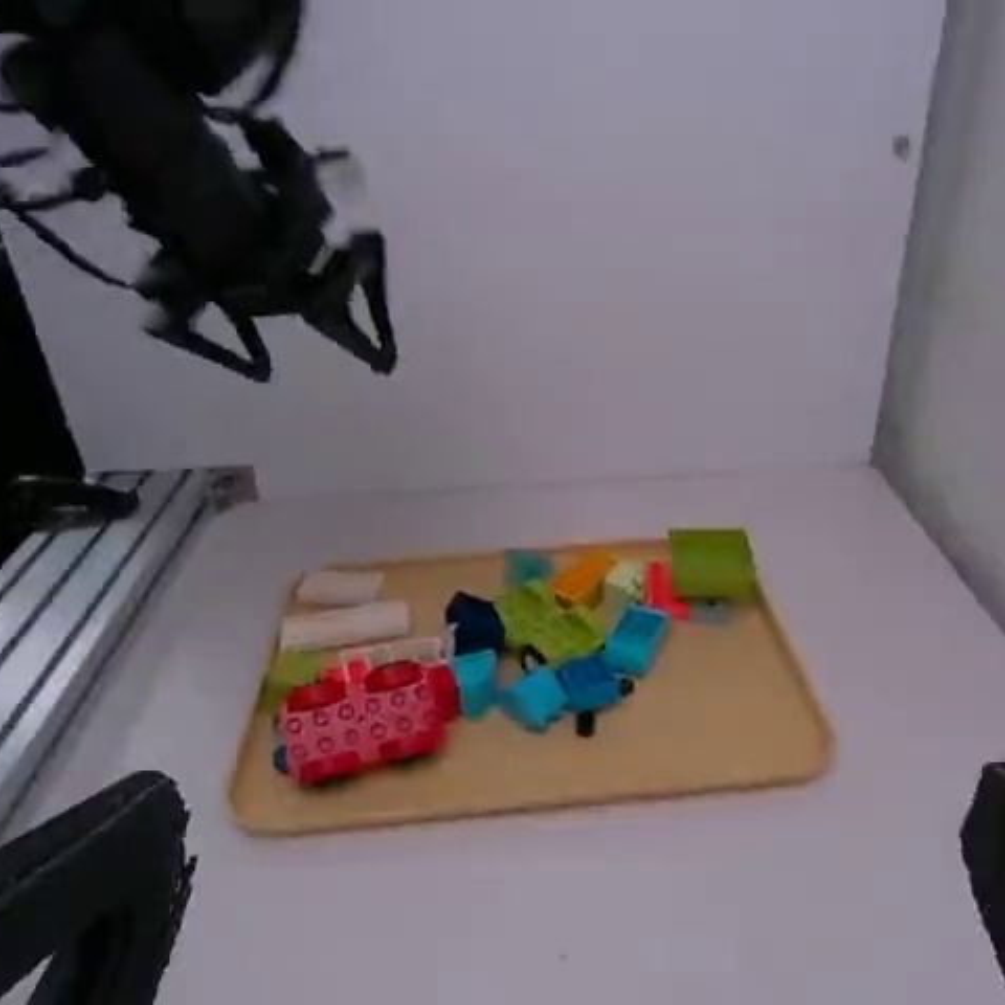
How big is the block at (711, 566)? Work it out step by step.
Actual size ≈ 6.2 cm
Endpoints: (673, 566), (754, 566)
Apparent size = 754 − 673 = 81 px
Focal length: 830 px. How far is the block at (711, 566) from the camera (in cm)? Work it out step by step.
Distance from the camera = focal length × actual size / apparent size = 830 × 6.2 / 81 = 63.5 cm
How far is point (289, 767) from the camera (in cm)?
49.3
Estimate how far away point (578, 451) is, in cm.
82.2
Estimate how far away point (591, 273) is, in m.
0.73
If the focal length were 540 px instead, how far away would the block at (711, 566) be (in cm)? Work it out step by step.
Distance from the camera = focal length × actual size / apparent size = 540 × 6.2 / 81 = 41.3 cm
